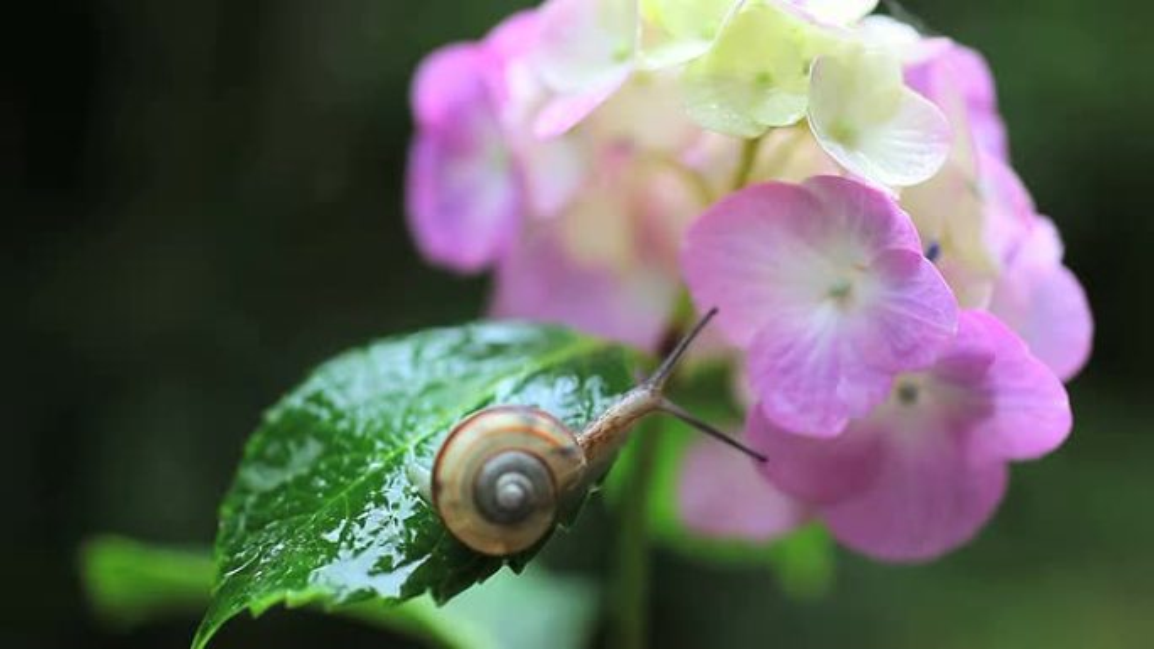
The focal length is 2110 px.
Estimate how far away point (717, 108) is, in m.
0.235
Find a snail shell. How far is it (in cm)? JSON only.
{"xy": [505, 477], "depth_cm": 21.5}
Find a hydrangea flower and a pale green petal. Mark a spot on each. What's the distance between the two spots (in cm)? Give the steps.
Hydrangea flower: pixel (927, 447), depth: about 25.3 cm
Pale green petal: pixel (876, 120), depth: about 23.6 cm
Gap in the image plane: about 3.9 cm
Depth gap = 25.3 - 23.6 = 1.7 cm
Distance = sqrt(gap in the image plane^2 + depth gap^2) = sqrt(3.9^2 + 1.7^2) = 4.3 cm
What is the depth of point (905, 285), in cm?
22.6
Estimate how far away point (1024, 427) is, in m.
0.241
